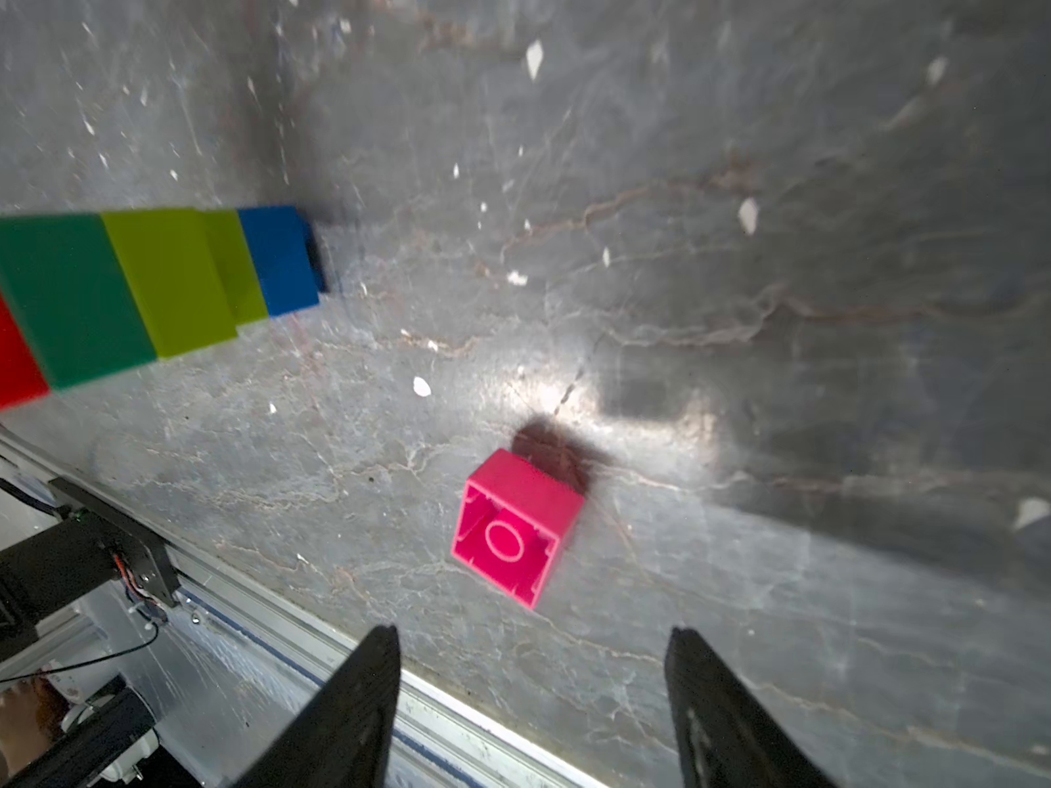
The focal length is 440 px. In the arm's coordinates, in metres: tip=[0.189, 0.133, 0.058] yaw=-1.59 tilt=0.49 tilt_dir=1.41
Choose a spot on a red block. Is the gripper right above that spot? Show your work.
Red block: pixel (520, 510)
Going straight down, the gripper lands at: (620, 509)
Gap right in the image ~ -0.024 m
Gap up in the image ~ 0.005 m
Image right, in the arm's axes = (cos(yaw), sin(yaw)) = (cos(-1.59), sin(-1.59)) = (-0.019, -1.000)
Image up, in the arm's axes = (-sin(yaw), cos(yaw)) = (1.000, -0.019)
Move = gap right * image right + gap up * image up = -0.024 * (-0.019, -1.000) + 0.005 * (1.000, -0.019) = (0.005, 0.024) m
Target = tip + move = (0.189, 0.133) + (0.005, 0.024) = (0.194, 0.157) m
Distance to move = sqrt(0.005**2 + 0.024**2) = 0.025 m
Lined up (within 0.02 m)? 0.025 >= 0.02, so no
